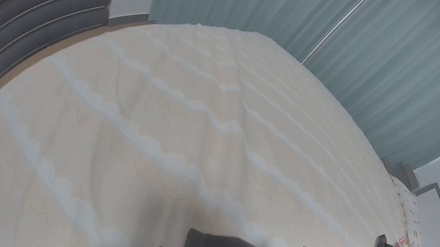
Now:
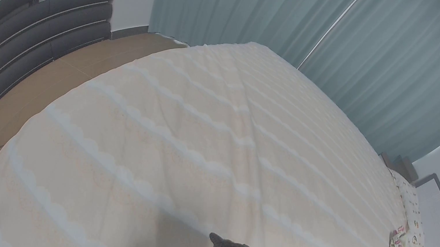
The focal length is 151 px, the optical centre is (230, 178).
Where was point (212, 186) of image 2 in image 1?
[164, 192]
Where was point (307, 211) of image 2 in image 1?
[311, 231]
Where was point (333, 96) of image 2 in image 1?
[338, 96]
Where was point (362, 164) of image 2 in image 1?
[368, 169]
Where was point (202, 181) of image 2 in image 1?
[150, 184]
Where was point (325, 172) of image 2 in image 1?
[334, 176]
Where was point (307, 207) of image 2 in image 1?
[311, 224]
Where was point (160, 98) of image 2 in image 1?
[120, 70]
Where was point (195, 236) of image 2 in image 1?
out of view
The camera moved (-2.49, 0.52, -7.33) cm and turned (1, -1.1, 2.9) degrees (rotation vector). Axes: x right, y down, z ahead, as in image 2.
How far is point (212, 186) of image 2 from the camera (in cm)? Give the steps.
Match in image 1: (164, 192)
Lens distortion: small
Corrected for the turn = (164, 192) rotated by (-1, 1.1, -2.9) degrees = (168, 198)
Parallax in x = 168 - 212 = -44 px
Pixels from centre = 168 - 230 = -62 px
Depth = (focal length · move right - pixels from centre · move ahead) / parallax = (151 · (-2.49) - (-62) · (-7.33)) / (-44) = (-375.99 - 454.46) / (-44) = -830.45 / (-44) = 18.9 cm
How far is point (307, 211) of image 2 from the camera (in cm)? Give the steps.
Match in image 1: (311, 231)
Lens distortion: too large to triangulate
Depth by eye ≈ 23.4 cm
